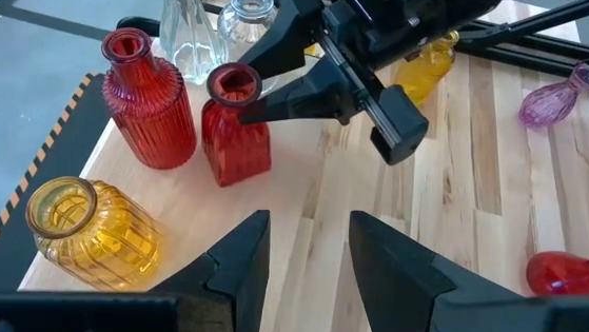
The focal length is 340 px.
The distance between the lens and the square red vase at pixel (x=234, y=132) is 25.0 cm.
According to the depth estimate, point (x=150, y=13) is 170.4 cm from the camera.
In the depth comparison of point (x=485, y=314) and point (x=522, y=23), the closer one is point (x=485, y=314).
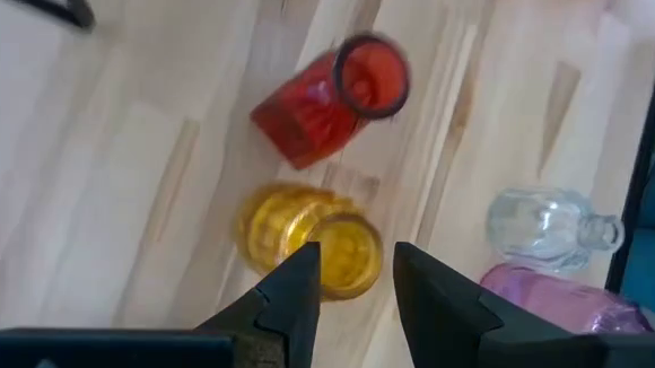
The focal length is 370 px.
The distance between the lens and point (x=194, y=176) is 23.3 cm.
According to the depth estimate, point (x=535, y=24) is 33.3 cm from the camera.
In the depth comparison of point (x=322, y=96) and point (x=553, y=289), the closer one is point (x=322, y=96).
